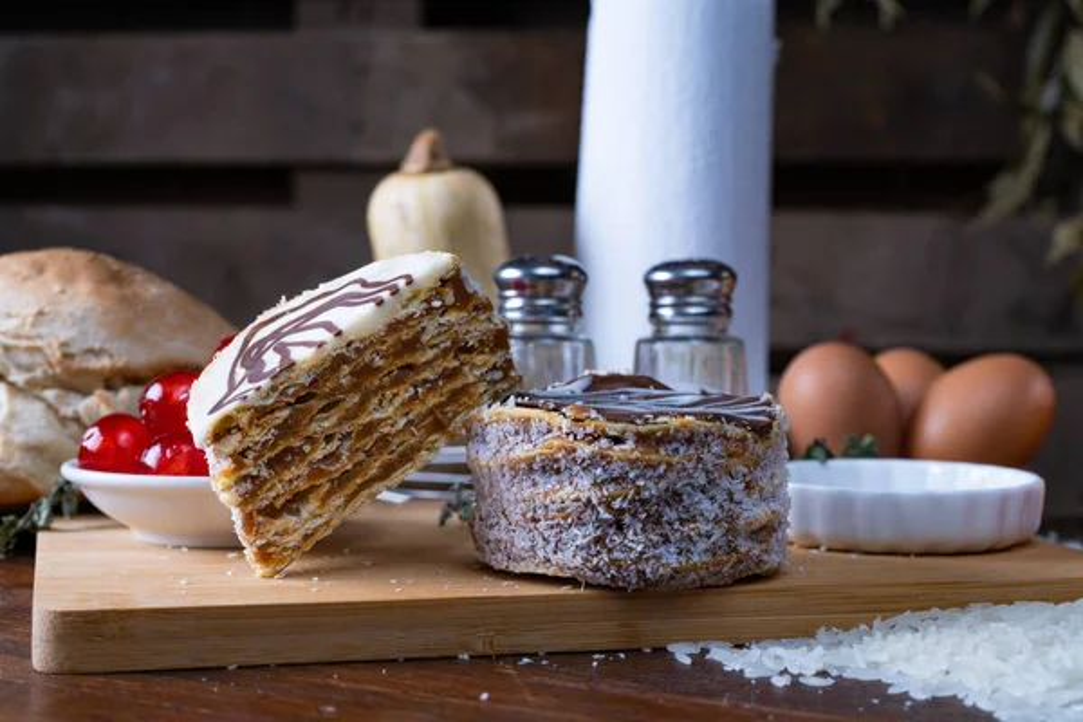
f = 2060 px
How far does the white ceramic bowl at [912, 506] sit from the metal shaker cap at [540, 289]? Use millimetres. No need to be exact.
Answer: Approximately 173mm.
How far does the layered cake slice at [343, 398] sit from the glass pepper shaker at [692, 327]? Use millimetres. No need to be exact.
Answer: Approximately 191mm.
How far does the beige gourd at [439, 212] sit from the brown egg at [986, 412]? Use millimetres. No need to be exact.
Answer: Approximately 255mm.
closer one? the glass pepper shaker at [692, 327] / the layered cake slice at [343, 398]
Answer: The layered cake slice.
